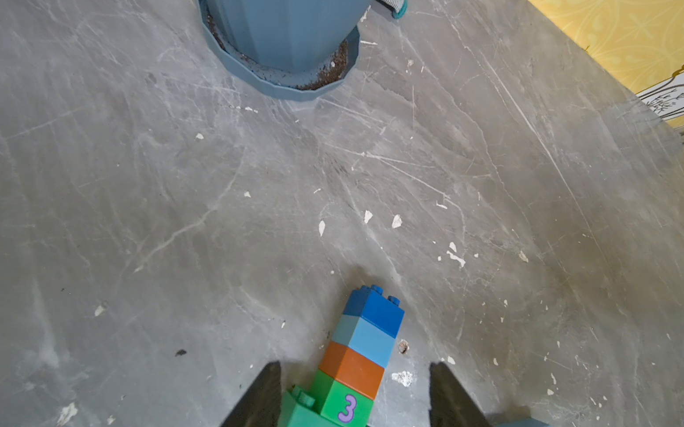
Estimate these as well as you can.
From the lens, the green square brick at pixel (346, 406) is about 7.0 inches away.
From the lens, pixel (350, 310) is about 8.4 inches away.
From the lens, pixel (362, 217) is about 9.7 inches away.
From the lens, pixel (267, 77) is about 9.3 inches away.
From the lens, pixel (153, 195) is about 7.5 inches away.
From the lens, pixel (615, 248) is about 15.9 inches away.
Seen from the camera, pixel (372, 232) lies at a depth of 9.8 inches.
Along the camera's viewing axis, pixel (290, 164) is 9.1 inches out.
